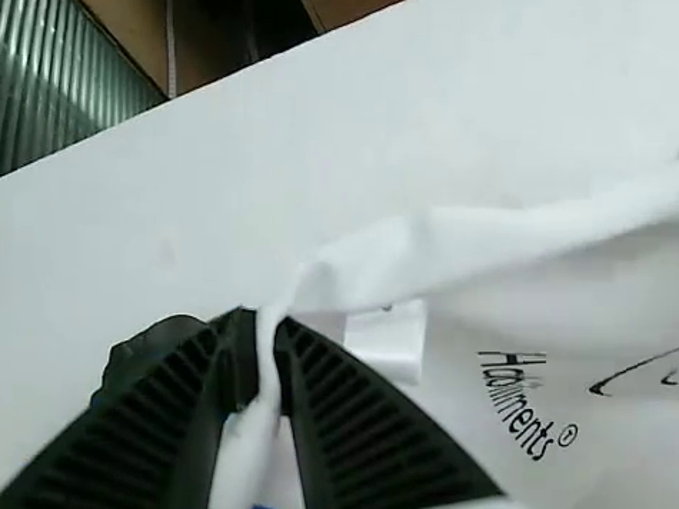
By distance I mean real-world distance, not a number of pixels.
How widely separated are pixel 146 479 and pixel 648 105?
41.9cm

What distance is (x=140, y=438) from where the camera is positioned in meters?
0.094

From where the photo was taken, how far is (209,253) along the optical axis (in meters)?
0.490

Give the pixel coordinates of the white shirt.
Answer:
[523,266]

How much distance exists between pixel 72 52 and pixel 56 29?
0.044 meters

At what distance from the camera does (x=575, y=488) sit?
0.330 metres

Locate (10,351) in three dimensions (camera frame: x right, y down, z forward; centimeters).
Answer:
(-26.9, 7.9, 51.6)

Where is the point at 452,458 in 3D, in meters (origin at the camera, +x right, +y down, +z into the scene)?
(0.015, 0.028, 0.091)

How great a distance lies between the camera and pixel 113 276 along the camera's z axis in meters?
0.513

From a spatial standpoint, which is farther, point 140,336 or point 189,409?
point 140,336

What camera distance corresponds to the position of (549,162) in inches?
16.80

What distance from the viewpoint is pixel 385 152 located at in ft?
1.561

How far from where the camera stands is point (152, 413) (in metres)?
0.098

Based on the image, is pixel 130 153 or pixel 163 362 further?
pixel 130 153

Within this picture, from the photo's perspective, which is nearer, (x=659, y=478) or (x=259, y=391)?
(x=259, y=391)

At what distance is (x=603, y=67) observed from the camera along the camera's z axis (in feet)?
1.456

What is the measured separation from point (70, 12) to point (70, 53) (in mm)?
95

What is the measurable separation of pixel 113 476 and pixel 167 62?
4.556 feet
